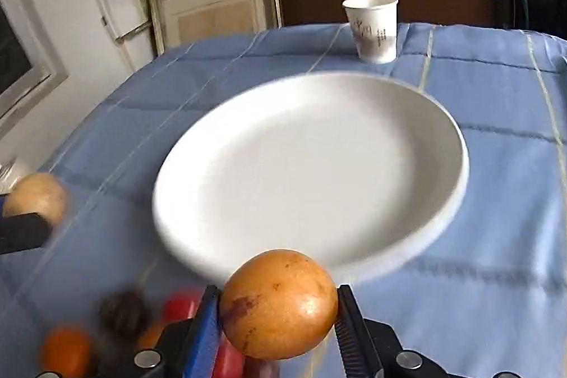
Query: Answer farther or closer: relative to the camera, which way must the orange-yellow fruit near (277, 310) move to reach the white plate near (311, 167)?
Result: Farther
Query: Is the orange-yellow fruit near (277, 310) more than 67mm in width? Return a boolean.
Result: False
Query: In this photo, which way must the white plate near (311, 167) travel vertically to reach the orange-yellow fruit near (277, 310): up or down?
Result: Down
